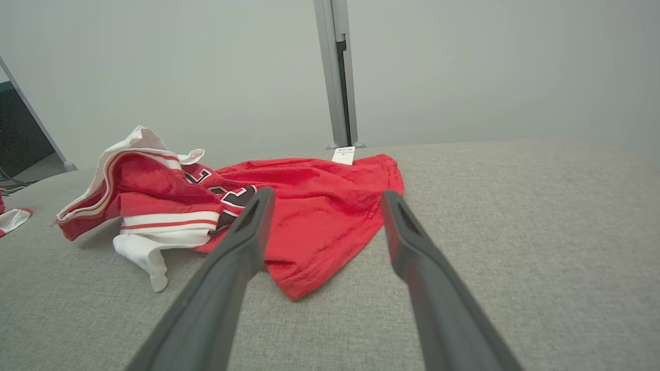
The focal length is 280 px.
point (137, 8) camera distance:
61.7 cm
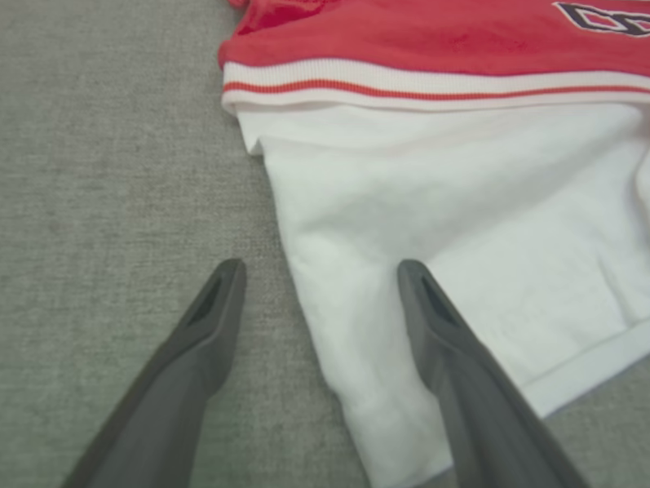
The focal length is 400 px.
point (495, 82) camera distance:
13.5 cm
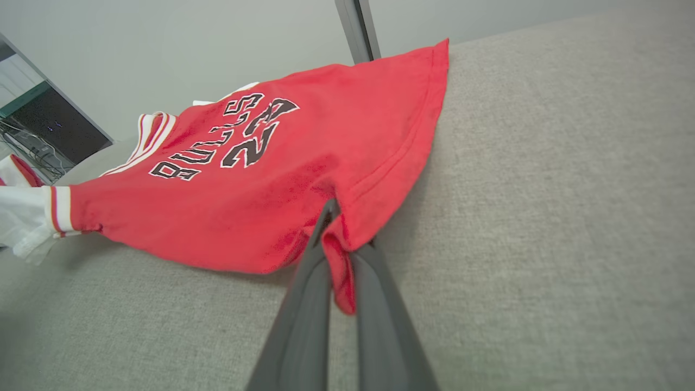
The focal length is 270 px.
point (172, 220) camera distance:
19.9 cm
